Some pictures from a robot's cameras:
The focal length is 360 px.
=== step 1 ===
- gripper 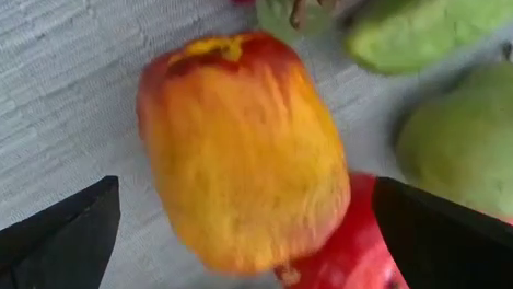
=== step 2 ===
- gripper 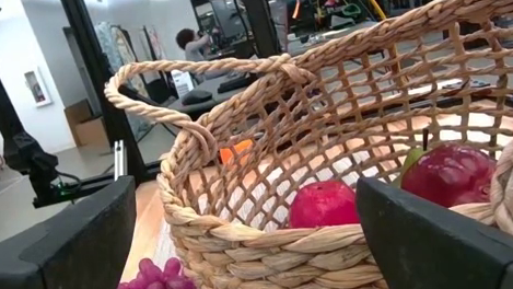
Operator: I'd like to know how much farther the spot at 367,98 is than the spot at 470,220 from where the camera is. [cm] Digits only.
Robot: 26.4
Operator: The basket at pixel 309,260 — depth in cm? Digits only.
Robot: 12.6
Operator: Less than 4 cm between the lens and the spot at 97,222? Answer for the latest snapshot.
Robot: no
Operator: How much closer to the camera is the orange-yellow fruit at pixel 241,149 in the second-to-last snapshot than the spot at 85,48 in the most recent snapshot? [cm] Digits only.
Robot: 58.8
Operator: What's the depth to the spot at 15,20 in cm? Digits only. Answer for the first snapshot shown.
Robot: 11.4
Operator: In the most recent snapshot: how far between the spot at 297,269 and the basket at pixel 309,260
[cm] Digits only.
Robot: 0.7
